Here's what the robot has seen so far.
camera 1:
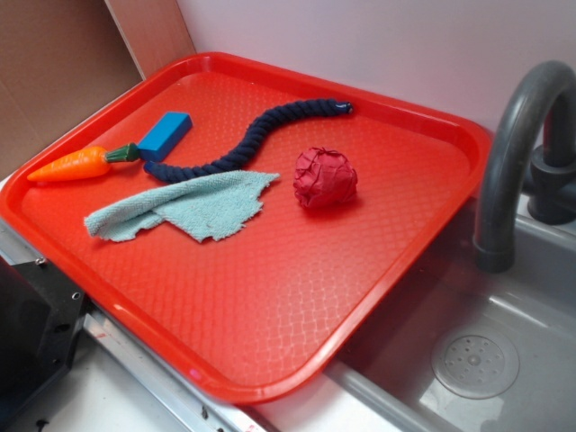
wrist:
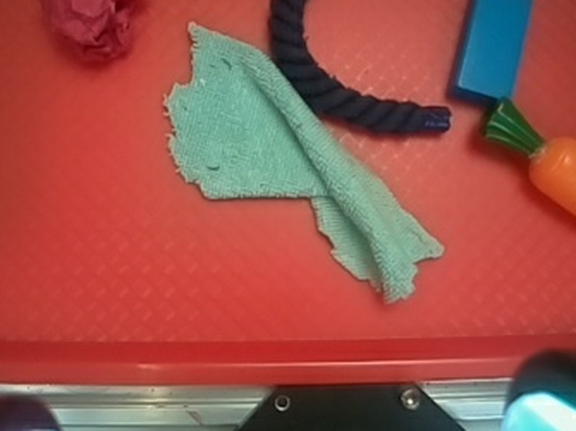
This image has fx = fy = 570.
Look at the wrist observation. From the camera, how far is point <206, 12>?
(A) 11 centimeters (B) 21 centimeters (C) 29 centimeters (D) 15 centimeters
C
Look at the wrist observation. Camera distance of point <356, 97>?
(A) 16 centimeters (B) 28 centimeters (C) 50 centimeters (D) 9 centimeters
B
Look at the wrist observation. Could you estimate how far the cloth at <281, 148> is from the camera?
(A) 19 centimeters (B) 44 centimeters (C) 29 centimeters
C
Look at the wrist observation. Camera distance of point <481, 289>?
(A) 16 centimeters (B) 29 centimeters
B
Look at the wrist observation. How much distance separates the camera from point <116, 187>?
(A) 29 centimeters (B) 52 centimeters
A
